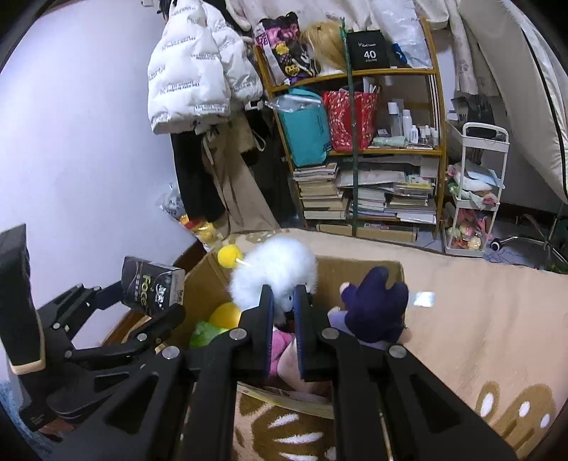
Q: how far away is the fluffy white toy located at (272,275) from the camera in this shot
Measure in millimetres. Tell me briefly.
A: The depth of the fluffy white toy located at (272,275) is 123 millimetres.
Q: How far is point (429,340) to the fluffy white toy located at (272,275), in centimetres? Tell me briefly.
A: The distance separating point (429,340) and the fluffy white toy located at (272,275) is roughly 23.9 centimetres.
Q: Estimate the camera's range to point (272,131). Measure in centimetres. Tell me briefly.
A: Point (272,131) is at a depth of 102.1 centimetres.
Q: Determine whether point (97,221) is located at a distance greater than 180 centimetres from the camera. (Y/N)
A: N
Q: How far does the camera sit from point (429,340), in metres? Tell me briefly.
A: The camera is separated from point (429,340) by 0.209 metres.
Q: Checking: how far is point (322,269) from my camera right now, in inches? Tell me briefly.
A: Point (322,269) is at a depth of 9.3 inches.
